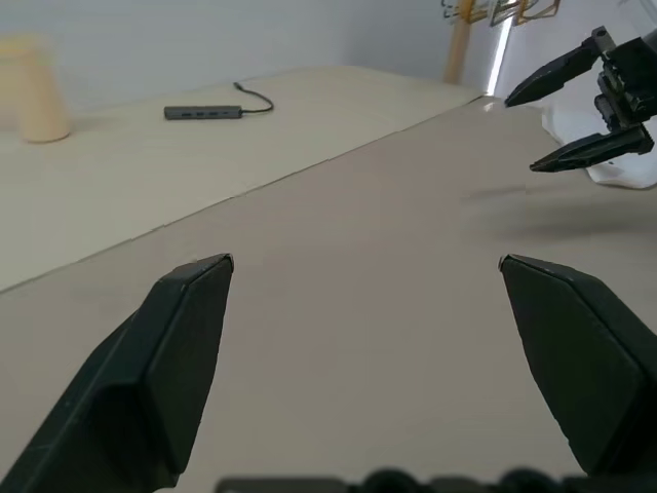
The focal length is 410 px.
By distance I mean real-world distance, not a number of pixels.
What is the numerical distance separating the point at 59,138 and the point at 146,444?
22.63 inches

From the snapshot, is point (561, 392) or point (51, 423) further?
point (561, 392)

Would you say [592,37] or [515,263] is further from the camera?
[592,37]

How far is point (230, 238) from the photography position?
0.322 meters

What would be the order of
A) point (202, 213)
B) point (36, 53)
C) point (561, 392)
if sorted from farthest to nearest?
1. point (36, 53)
2. point (202, 213)
3. point (561, 392)

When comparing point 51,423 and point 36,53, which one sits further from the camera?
point 36,53

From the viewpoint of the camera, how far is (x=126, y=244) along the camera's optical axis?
0.321 metres

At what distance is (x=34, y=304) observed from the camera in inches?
10.46

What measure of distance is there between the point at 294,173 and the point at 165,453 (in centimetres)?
39.0

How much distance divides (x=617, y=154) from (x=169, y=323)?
355mm

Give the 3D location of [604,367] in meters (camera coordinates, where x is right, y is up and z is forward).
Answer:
(0.046, -0.020, 0.066)

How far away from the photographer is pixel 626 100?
28.6 centimetres

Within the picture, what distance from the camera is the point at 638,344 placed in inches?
2.48

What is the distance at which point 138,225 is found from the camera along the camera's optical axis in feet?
1.129

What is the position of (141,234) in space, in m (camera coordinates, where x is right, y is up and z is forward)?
(-0.154, 0.012, 0.331)

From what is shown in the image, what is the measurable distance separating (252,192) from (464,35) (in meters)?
0.621

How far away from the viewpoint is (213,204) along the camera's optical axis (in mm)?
371

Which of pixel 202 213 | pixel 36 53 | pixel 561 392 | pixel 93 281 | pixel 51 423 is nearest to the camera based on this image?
pixel 51 423

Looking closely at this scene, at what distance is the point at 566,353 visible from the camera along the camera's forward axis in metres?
0.077

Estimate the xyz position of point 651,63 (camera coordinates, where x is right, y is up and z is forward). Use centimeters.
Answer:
(23.1, 13.2, 28.3)

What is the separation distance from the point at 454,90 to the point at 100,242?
702 mm

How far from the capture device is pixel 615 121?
0.302m

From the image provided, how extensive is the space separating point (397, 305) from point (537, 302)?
0.597ft
